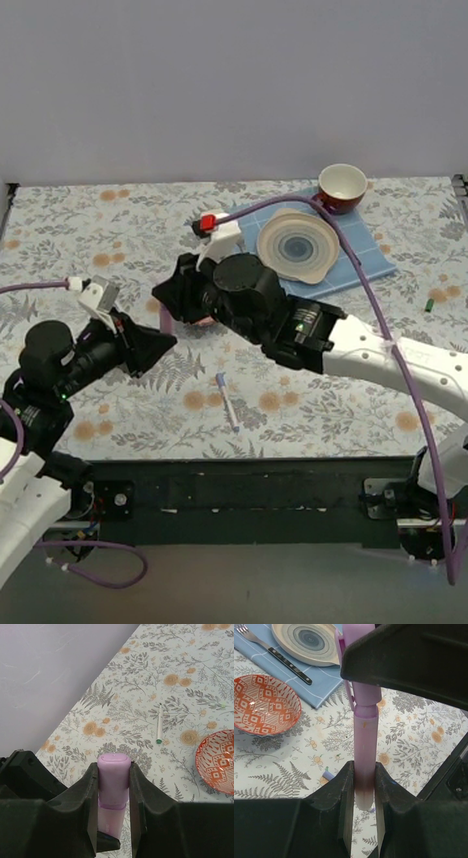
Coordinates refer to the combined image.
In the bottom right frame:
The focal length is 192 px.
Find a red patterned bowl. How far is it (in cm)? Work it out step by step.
Location: (259, 704)
Edges: (260, 674), (260, 735)
Apparent size = 735 - 674 = 61 px
Actual size ≈ 10.5 cm
Depth = focal length * actual size / apparent size = 192 * 10.5 / 61 = 33.0 cm
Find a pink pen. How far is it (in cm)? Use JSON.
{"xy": [364, 746], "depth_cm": 11.0}
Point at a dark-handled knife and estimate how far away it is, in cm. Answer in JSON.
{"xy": [289, 665], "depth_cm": 42.2}
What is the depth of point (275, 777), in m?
0.321
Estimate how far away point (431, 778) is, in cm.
49.1
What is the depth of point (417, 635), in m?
0.076
